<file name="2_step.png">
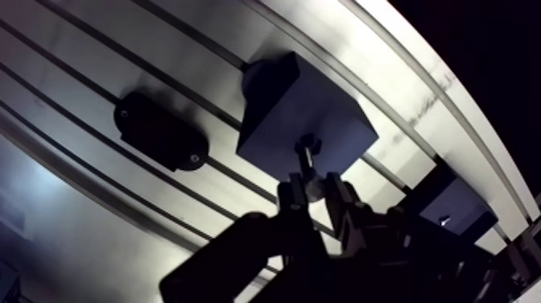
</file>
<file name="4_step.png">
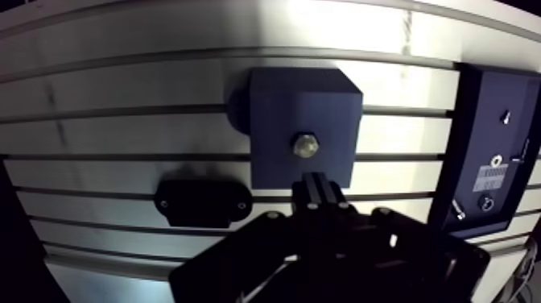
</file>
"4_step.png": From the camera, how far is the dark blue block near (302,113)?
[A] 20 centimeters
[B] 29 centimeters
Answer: [A] 20 centimeters
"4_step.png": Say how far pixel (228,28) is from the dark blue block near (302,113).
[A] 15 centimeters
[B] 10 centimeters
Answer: [B] 10 centimeters
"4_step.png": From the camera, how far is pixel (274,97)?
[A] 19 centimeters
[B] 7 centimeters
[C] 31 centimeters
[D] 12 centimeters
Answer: [A] 19 centimeters
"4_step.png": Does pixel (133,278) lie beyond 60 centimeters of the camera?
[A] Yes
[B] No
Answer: [B] No
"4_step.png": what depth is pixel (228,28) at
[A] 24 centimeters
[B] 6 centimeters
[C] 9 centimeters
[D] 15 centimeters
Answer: [A] 24 centimeters
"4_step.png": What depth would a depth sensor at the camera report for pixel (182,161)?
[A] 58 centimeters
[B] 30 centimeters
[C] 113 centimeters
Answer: [B] 30 centimeters
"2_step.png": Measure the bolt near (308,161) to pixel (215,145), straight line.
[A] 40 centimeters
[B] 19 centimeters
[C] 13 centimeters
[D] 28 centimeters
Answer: [C] 13 centimeters
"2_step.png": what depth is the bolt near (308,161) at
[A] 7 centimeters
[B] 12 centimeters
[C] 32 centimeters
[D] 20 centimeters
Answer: [D] 20 centimeters
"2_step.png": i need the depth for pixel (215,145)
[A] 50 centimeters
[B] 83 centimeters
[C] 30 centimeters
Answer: [C] 30 centimeters
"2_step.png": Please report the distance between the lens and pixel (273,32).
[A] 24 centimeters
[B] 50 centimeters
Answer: [A] 24 centimeters
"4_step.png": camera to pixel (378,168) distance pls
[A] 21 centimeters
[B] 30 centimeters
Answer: [B] 30 centimeters
